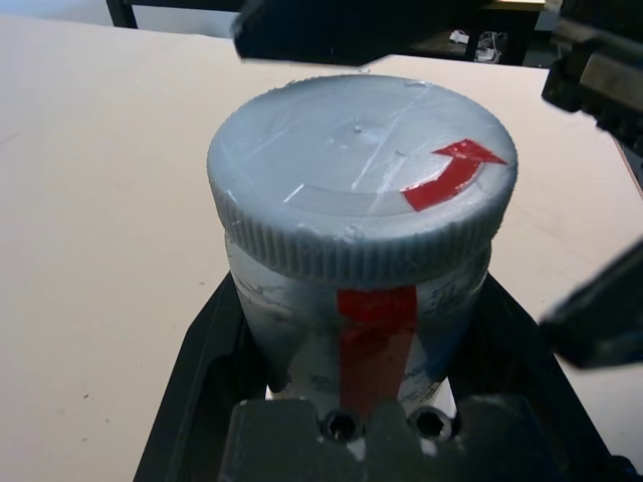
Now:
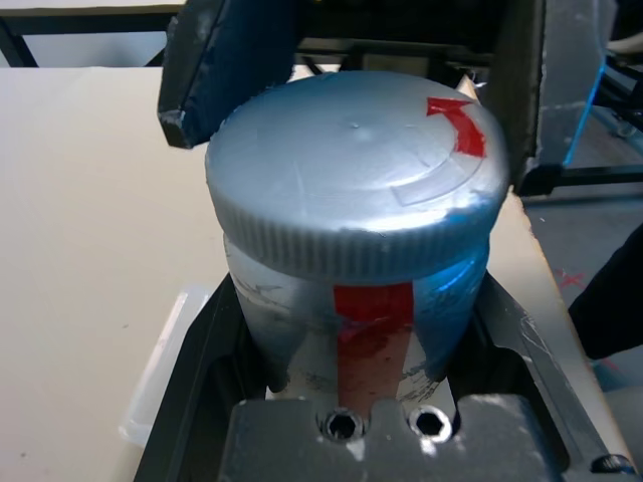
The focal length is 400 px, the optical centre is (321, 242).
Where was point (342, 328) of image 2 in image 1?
on the gripper
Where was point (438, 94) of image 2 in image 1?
moved
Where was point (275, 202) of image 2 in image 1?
moved
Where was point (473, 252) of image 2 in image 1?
on the gripper
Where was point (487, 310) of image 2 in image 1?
on the gripper
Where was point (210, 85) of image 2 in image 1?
moved
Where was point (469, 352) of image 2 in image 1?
on the gripper
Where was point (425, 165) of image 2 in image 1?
moved
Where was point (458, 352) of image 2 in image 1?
on the gripper
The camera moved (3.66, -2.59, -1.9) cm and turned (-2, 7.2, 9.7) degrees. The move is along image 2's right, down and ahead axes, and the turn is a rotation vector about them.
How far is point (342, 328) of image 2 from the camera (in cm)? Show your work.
In image 1: it moves with the camera, so can't triangulate
Depth by eye ~ 7.0 cm
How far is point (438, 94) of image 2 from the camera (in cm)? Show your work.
In image 1: it moved, so can't triangulate
Depth by eye ~ 8.0 cm
